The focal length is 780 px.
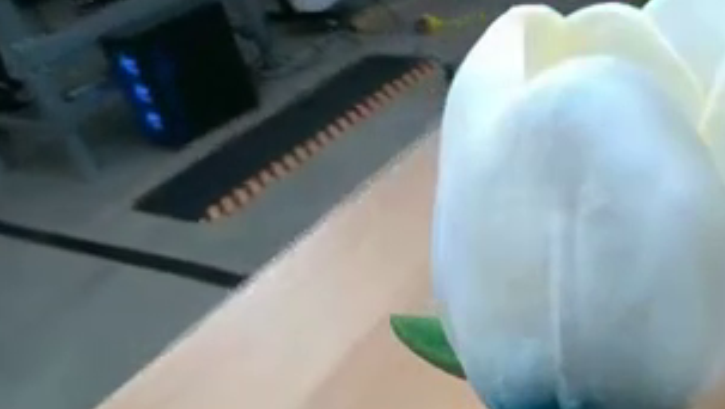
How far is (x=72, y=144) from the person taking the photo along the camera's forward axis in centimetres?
329.4

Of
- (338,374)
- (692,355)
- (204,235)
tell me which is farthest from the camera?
(204,235)

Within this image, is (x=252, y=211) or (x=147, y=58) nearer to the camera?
(x=252, y=211)

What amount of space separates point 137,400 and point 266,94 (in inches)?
129.23

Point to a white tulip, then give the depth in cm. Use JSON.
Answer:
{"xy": [613, 235], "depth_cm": 7.9}

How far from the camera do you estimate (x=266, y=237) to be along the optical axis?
2.44 meters

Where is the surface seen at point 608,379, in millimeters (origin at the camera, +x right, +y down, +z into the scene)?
(27, 19, 81)

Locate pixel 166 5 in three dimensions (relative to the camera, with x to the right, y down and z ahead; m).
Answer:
(-0.775, -0.801, 3.454)

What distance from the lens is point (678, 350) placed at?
0.08 meters

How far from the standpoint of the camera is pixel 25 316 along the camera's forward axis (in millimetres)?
2418

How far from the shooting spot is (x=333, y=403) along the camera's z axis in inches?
12.05

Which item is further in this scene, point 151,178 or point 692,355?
point 151,178

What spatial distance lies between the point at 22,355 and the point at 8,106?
1.60m

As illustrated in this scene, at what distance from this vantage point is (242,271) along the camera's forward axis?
7.550 ft

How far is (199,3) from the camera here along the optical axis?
11.058ft

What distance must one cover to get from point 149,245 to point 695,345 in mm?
2614

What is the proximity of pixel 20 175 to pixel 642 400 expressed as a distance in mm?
3648

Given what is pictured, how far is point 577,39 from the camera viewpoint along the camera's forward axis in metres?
0.09
